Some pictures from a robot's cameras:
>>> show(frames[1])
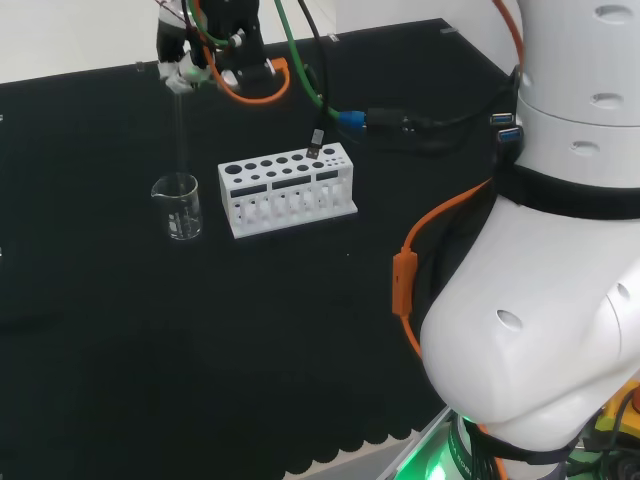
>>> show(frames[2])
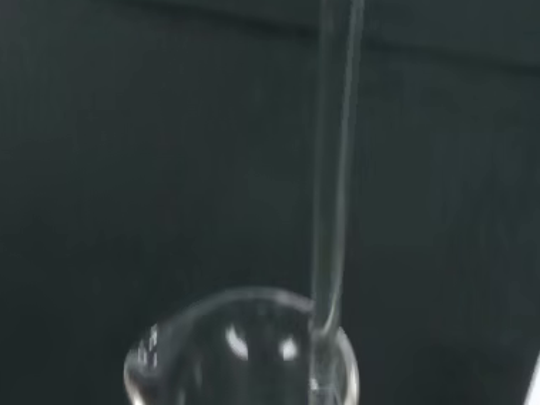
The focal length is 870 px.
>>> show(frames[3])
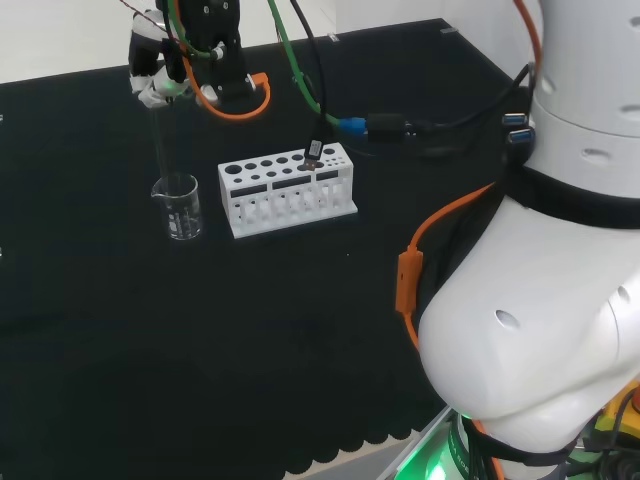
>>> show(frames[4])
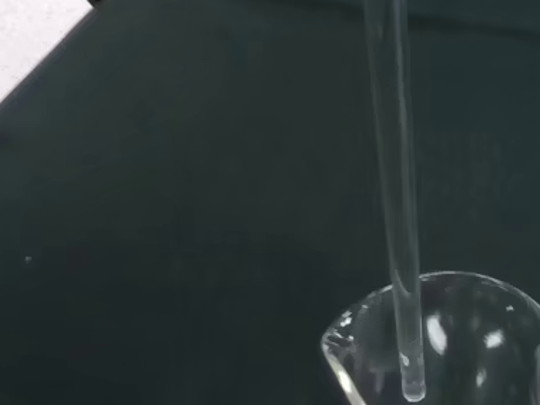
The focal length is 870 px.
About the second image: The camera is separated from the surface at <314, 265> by 40.0 cm.
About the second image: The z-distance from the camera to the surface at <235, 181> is 44.9 cm.
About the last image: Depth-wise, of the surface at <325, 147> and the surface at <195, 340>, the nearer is the surface at <195, 340>.
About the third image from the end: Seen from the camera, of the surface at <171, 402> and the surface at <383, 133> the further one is the surface at <383, 133>.
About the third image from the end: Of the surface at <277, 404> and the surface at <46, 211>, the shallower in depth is the surface at <277, 404>.
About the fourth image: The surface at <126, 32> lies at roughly 57.4 cm from the camera.
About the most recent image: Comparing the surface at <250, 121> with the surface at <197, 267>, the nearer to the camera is the surface at <197, 267>.
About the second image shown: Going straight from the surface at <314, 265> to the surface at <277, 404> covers 10.4 cm.
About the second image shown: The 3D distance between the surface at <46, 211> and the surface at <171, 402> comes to 19.8 cm.
